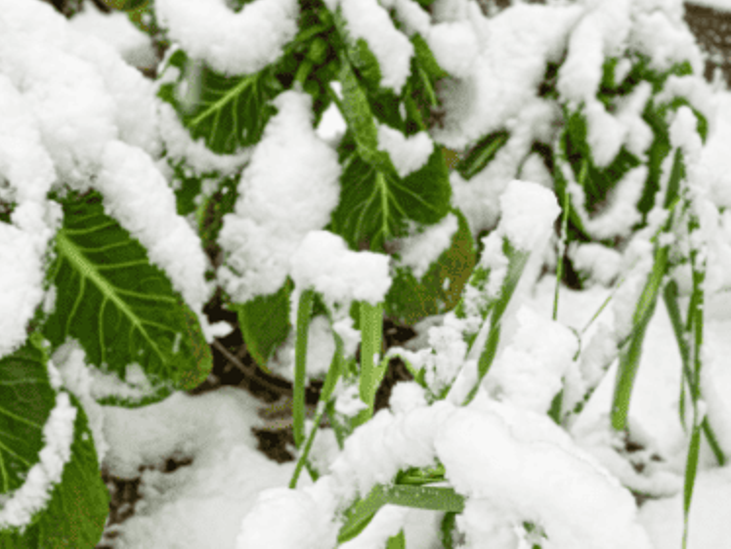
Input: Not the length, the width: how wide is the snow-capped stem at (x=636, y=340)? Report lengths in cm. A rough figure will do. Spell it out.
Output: Two centimetres.
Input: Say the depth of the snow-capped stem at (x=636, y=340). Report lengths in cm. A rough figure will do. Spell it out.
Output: Eighty-eight centimetres.
